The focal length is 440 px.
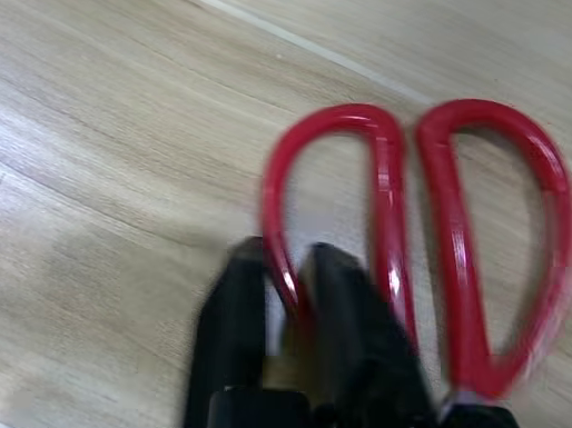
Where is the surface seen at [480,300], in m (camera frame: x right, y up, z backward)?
(0.052, -0.023, -0.119)

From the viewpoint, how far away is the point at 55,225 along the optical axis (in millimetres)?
122

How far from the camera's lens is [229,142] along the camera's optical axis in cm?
13.0

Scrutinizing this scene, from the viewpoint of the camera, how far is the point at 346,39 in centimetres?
14.0

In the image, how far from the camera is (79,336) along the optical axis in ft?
0.377

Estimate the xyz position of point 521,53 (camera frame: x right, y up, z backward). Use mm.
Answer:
(73, 50, -143)

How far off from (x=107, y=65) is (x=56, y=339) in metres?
0.083

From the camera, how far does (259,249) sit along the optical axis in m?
0.105

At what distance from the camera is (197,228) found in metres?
0.124

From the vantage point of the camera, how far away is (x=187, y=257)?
0.122m

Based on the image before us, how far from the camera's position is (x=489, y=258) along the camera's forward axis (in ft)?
0.417

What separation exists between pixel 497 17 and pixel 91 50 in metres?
0.128

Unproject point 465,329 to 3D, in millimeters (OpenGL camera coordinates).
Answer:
(44, -29, -111)

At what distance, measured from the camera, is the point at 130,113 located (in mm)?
131

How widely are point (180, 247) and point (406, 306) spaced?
0.205 ft

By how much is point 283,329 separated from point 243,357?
3.9cm

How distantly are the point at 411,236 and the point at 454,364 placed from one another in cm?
3.6

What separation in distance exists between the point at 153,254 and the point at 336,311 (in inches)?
2.28
